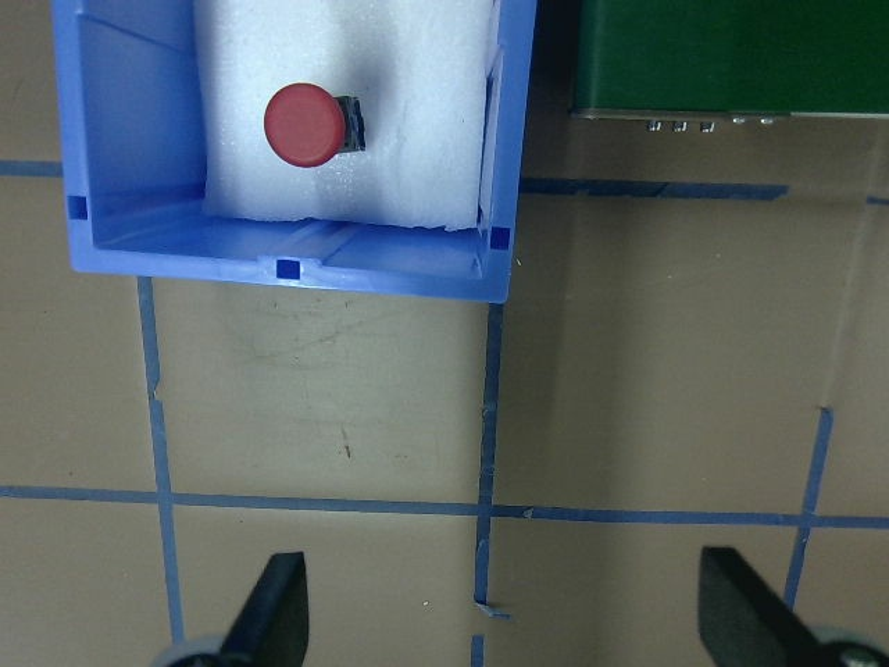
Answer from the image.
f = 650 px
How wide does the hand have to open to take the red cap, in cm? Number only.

3.8

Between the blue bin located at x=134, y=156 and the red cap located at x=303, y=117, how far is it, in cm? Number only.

9.8

